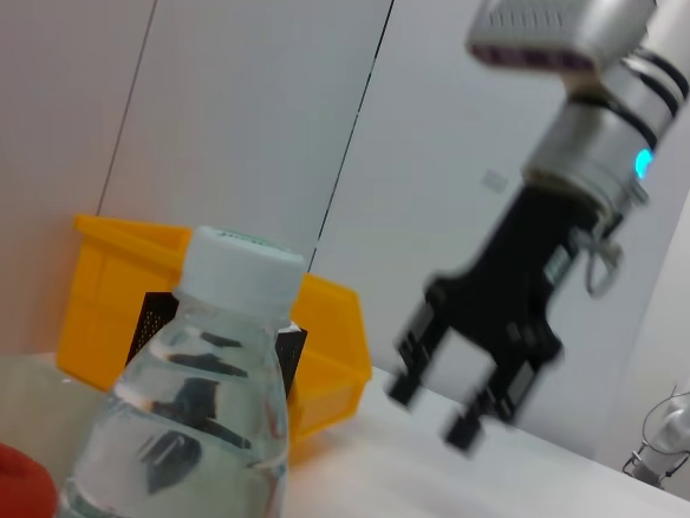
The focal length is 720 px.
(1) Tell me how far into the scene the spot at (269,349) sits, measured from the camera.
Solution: It's roughly 196 mm from the lens.
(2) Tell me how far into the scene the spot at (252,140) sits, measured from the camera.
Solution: It's roughly 744 mm from the lens.
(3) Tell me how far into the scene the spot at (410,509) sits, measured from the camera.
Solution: It's roughly 512 mm from the lens.
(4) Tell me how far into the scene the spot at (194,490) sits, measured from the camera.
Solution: It's roughly 173 mm from the lens.
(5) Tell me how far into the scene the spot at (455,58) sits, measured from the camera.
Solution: It's roughly 896 mm from the lens.
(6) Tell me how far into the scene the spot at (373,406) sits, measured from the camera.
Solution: It's roughly 742 mm from the lens.
